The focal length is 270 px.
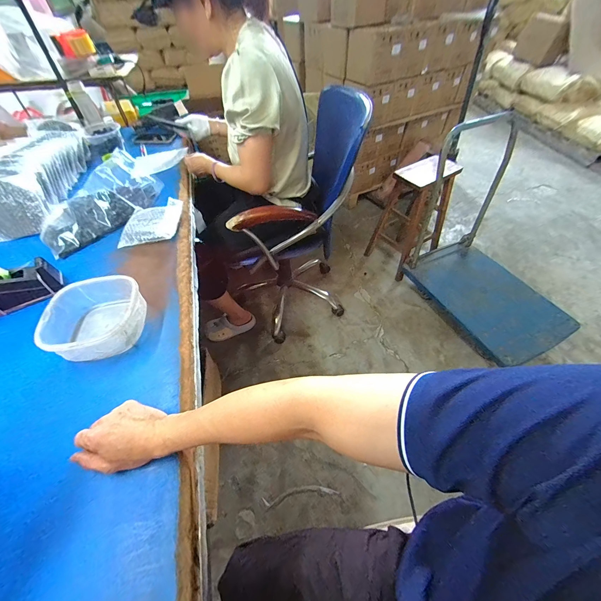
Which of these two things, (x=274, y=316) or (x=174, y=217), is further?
(x=274, y=316)

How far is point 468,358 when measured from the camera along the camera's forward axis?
49.15 inches

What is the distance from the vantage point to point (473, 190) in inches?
88.52

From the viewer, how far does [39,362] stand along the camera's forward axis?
0.528 m

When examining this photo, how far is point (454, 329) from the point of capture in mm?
1345

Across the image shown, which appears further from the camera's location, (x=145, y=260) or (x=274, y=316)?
(x=274, y=316)

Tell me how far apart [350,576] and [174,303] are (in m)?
0.603

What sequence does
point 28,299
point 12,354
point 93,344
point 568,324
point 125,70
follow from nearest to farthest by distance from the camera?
point 93,344
point 12,354
point 28,299
point 568,324
point 125,70

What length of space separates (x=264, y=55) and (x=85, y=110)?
91.8 centimetres

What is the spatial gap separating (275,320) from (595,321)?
154.8cm

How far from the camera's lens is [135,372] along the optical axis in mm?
522

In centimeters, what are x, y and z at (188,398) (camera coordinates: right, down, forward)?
(-19.6, 17.2, 47.7)

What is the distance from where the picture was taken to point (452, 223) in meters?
1.892

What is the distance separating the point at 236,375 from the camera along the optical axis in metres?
1.248

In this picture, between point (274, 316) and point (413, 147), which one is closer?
point (274, 316)

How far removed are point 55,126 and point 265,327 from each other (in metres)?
1.121

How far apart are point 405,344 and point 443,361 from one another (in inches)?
6.96

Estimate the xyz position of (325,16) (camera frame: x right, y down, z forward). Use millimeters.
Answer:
(153, -1769, 1696)

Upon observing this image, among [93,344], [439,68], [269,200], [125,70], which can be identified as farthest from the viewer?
[439,68]

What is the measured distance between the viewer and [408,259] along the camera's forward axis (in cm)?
143.6

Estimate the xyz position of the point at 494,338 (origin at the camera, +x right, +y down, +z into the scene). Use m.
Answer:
(0.835, 0.163, 1.171)

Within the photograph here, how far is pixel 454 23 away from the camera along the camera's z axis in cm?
175.2

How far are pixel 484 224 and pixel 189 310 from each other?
202.2 cm
